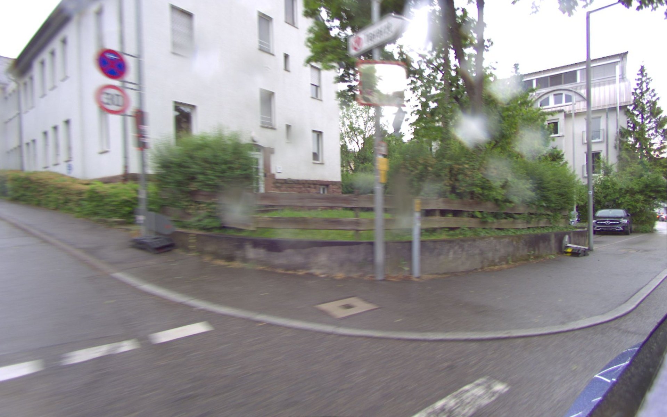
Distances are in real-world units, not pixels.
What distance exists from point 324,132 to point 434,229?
11.9 m

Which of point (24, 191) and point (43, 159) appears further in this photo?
point (43, 159)

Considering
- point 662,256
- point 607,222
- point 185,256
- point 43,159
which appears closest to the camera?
point 185,256

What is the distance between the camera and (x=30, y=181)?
12.7 m

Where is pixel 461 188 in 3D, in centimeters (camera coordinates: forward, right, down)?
(775, 298, -34)

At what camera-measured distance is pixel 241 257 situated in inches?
244

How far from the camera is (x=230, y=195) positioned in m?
6.85

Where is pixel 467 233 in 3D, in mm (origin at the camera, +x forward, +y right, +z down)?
(7814, 3135, 626)

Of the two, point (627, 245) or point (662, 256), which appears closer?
point (662, 256)

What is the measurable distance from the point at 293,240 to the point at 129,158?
25.5ft

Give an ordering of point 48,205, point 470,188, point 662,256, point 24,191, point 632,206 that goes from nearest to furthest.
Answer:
point 470,188 < point 662,256 < point 48,205 < point 24,191 < point 632,206

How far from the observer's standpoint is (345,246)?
605 cm

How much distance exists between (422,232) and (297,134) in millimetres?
10621

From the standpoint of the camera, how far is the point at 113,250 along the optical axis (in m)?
6.44

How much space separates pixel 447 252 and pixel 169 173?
241 inches

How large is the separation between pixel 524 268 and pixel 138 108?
8665mm

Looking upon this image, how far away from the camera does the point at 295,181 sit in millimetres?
16503

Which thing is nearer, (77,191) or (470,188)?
(470,188)

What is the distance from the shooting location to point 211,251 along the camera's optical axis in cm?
640

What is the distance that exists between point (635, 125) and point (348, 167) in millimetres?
25268

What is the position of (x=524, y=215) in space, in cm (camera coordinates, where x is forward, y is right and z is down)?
(966, 547, 29)

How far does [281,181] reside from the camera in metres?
15.8

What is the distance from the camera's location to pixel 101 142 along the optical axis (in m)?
12.5
